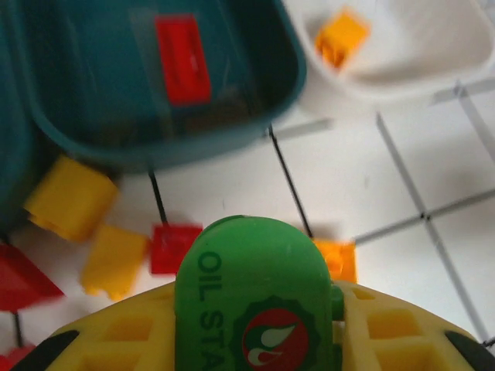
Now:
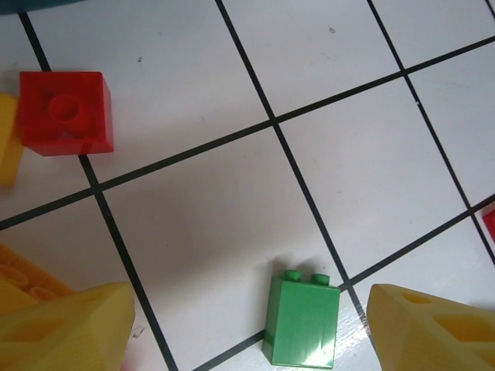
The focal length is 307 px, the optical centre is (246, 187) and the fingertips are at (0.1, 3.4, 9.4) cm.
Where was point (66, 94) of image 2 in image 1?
[177, 239]
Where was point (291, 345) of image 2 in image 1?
out of view
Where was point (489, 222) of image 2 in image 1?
out of view
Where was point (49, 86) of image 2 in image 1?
[169, 236]
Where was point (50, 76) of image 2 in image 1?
[170, 229]
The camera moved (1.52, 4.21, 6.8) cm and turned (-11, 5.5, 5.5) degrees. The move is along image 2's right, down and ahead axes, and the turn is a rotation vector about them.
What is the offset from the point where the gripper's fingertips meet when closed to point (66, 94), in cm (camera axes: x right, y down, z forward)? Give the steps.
Same point in image 1: (177, 239)
Lens distortion: small
With the camera's turn undone = (177, 239) rotated by (11, -5.5, -5.5) degrees = (149, 188)
Disparity in y = 188 - 94 = 94 px
Pixels from centre = 188 - 187 = 1 px
Depth = (focal length * move down - pixels from centre * move ahead) / disparity = (307 * 4.21 - 1 * 6.8) / 94 = (1292.47 - 6.8) / 94 = 1285.67 / 94 = 13.7 cm
Right of the camera = (x - centre x) * depth / focal length = (66 - 246) * 13.7 / 307 = -8.0 cm
Down from the camera = (y - centre y) * depth / focal length = (94 - 187) * 13.7 / 307 = -4.2 cm
Offset = (right, down, depth) - fingertips = (-8.0, -4.2, 13.7) - (0.1, 3.4, 9.4) = (-8.1, -7.6, 4.3) cm
Would closing now pinch that exact spot? no
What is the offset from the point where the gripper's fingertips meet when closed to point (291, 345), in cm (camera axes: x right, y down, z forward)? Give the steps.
Same point in image 1: out of view, so can't triangulate
Depth ~ 14.3 cm
Right of the camera = (x - centre x) * depth / focal length = (291 - 246) * 14.3 / 307 = 2.1 cm
Down from the camera = (y - centre y) * depth / focal length = (345 - 187) * 14.3 / 307 = 7.4 cm
Offset = (right, down, depth) - fingertips = (2.1, 7.4, 14.3) - (0.1, 3.4, 9.4) = (2.0, 4.0, 4.9) cm
Would closing now pinch that exact spot? no
